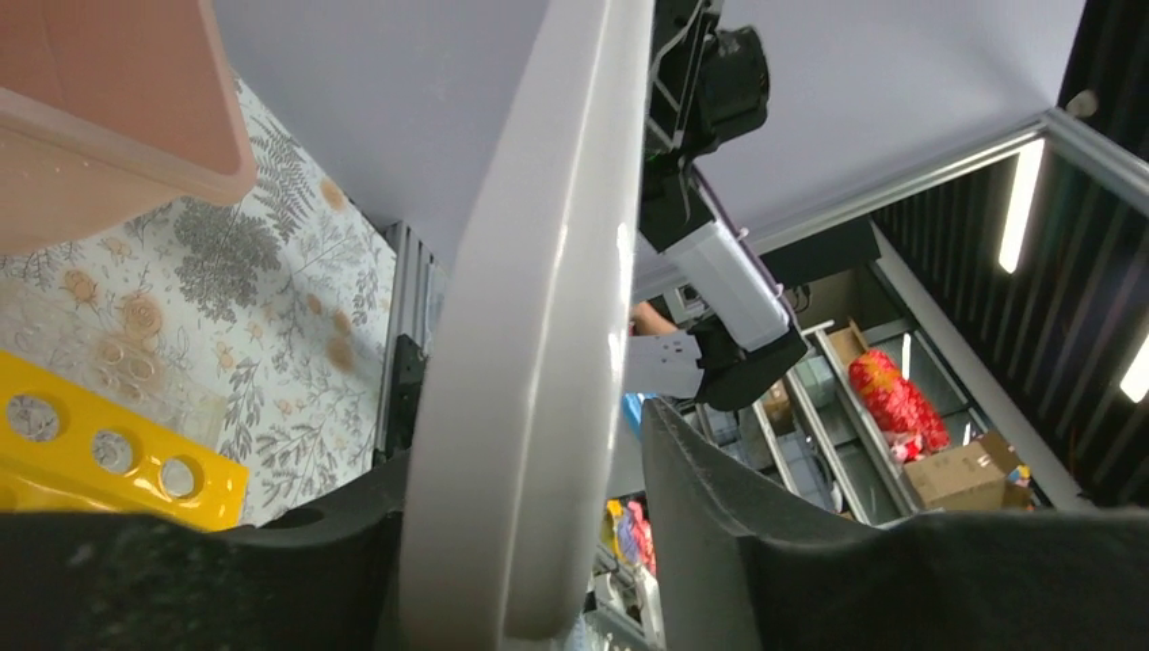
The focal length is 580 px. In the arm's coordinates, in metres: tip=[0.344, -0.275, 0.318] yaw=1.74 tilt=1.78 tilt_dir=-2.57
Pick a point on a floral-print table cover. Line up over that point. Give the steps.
Floral-print table cover: pixel (237, 292)
Spot straight below the gripper: left of the picture
Error right in the picture ≈ -0.053 m (measured parallel to the ground, though from here the point appears right of the landing spot)
Error up in the picture ≈ 0.331 m
Picture right, in the arm's axes = (cos(yaw), sin(yaw)) = (cos(1.74), sin(1.74)) = (-0.168, 0.986)
Picture up, in the arm's axes = (-sin(yaw), cos(yaw)) = (-0.986, -0.168)
Move = error right * picture right + error up * picture up = -0.053 * (-0.168, 0.986) + 0.331 * (-0.986, -0.168) = (-0.317, -0.108) m
New position = tip + move = (0.344, -0.275) + (-0.317, -0.108) = (0.027, -0.383) m
Distance to move = sqrt((-0.317)^2 + (-0.108)^2) = 0.335 m
Lined up before moving (within 0.02 m)? 0.335 >= 0.02, so no
